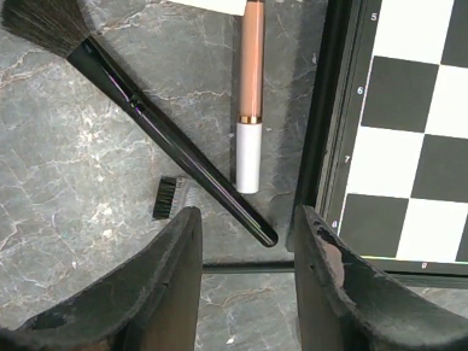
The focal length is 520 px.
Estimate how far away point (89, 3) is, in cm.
26.1
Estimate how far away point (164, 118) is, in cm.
27.4
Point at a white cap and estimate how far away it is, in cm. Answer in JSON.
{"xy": [250, 132], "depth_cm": 27.8}
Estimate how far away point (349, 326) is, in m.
0.067
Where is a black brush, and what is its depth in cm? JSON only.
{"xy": [40, 15], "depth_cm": 24.4}
